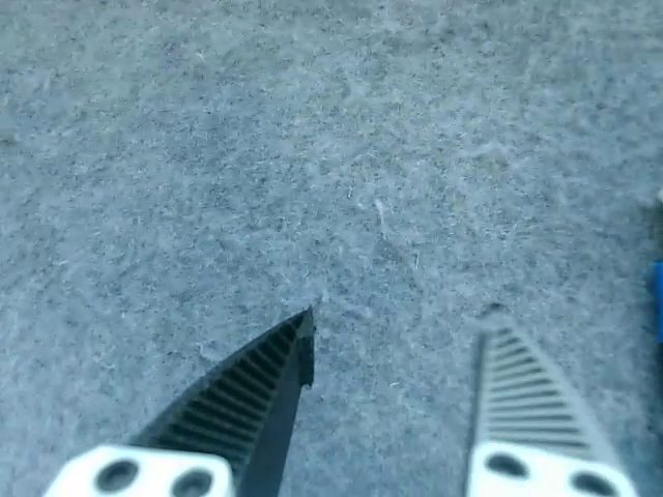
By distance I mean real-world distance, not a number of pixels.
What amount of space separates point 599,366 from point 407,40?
5.50 inches

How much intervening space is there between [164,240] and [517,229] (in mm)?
138

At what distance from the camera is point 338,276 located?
0.173 metres

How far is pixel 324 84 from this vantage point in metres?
0.196

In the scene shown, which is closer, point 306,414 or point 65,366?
point 306,414

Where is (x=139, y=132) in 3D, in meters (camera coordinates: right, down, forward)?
(-0.088, -0.053, 0.214)

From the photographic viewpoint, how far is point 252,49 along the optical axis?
21.0 centimetres

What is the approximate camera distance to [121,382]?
0.183 m

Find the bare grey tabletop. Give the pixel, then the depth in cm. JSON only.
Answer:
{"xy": [312, 124], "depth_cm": 19.2}

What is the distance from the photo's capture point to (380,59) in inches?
7.59

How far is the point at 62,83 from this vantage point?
0.768 feet

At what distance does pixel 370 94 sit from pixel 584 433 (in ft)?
0.484

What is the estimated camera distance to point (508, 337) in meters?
0.104

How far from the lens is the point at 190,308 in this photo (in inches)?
7.26

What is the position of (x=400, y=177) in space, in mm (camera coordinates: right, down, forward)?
(26, -27, 177)

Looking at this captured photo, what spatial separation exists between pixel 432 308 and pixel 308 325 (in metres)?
0.053

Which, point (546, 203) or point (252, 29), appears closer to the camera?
point (546, 203)
